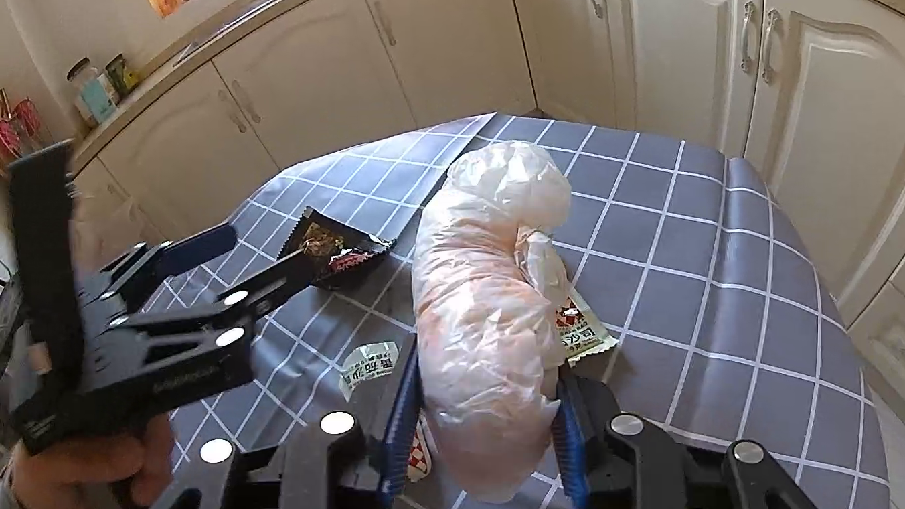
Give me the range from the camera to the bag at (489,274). 115 millimetres
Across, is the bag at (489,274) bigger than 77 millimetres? No
